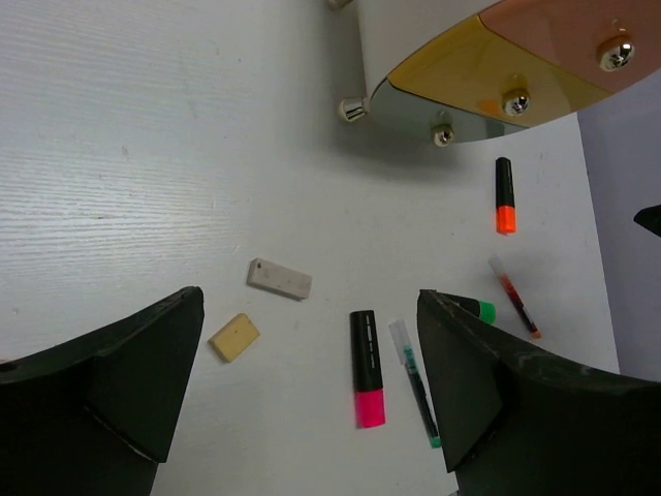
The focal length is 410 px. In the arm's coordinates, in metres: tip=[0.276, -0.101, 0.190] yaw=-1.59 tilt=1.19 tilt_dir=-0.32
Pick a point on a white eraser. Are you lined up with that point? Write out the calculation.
White eraser: pixel (270, 276)
Spot straight below the gripper: (170, 316)
Gap right in the picture: about 0.074 m
Gap up in the picture: about 0.034 m
Picture right, in the arm's axes = (cos(yaw), sin(yaw)) = (cos(-1.59), sin(-1.59)) = (-0.019, -1.000)
Picture up, in the arm's axes = (-sin(yaw), cos(yaw)) = (1.000, -0.019)
Move = gap right * picture right + gap up * picture up = 0.074 * (-0.019, -1.000) + 0.034 * (1.000, -0.019) = (0.033, -0.075) m
Target = tip + move = (0.276, -0.101) + (0.033, -0.075) = (0.309, -0.176) m
Distance to move = sqrt(0.033^2 + (-0.075)^2) = 0.082 m
Lined up (within 0.02 m)? 0.082 >= 0.02, so no
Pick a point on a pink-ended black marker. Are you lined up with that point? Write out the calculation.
Pink-ended black marker: pixel (368, 381)
Spot straight below the gripper: (170, 316)
Gap right in the picture: about 0.176 m
Gap up in the picture: about -0.053 m
Picture right, in the arm's axes = (cos(yaw), sin(yaw)) = (cos(-1.59), sin(-1.59)) = (-0.019, -1.000)
Picture up, in the arm's axes = (-sin(yaw), cos(yaw)) = (1.000, -0.019)
Move = gap right * picture right + gap up * picture up = 0.176 * (-0.019, -1.000) + (-0.053) * (1.000, -0.019) = (-0.056, -0.175) m
Target = tip + move = (0.276, -0.101) + (-0.056, -0.175) = (0.220, -0.276) m
Distance to move = sqrt((-0.056)^2 + (-0.175)^2) = 0.184 m
Lined up (within 0.02 m)? 0.184 >= 0.02, so no
